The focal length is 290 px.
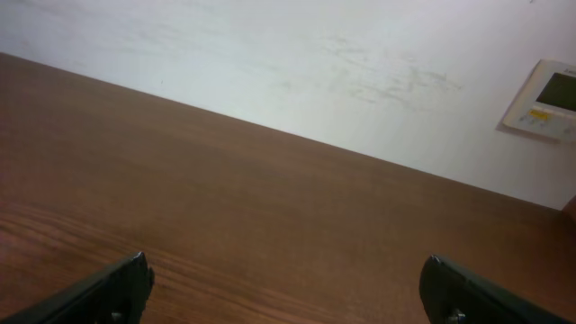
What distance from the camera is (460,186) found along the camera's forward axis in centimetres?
60.9

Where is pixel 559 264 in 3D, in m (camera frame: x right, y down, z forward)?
(0.423, 0.159, 0.448)

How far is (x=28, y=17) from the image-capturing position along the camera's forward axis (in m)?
0.607

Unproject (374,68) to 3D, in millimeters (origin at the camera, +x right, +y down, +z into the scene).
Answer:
(170, -175, 553)

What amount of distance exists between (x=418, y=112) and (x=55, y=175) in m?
0.600

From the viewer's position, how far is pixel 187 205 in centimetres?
36.5

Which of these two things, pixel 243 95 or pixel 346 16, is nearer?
pixel 346 16

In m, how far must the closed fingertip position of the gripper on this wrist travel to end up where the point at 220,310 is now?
0.198

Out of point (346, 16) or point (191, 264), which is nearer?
point (191, 264)

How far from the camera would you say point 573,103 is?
516 mm

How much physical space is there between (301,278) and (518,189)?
0.575 meters

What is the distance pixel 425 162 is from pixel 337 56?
29.2 centimetres

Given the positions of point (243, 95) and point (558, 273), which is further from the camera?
point (243, 95)

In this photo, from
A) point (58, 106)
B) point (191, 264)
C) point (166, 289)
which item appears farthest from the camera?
point (58, 106)

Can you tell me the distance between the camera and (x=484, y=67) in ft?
1.716

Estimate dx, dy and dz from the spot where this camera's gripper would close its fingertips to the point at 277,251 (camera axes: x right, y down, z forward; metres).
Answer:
(-0.009, 0.069, 0.239)

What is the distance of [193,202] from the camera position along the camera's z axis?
1.218 feet

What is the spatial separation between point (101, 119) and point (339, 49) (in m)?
0.445

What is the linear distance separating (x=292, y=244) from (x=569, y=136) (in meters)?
0.580

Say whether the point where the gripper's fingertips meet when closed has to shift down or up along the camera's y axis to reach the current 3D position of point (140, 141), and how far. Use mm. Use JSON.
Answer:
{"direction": "up", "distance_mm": 66}

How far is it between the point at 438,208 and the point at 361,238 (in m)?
0.206

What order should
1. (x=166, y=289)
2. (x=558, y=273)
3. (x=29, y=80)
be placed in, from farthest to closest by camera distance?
1. (x=29, y=80)
2. (x=558, y=273)
3. (x=166, y=289)

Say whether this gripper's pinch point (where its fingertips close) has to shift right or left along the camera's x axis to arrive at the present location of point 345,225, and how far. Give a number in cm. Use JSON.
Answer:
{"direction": "right", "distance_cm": 8.3}

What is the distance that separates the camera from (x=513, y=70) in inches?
20.40

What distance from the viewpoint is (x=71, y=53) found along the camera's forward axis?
628mm

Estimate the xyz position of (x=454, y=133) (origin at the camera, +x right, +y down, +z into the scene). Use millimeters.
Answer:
(341, -55, 585)

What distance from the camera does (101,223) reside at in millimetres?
309
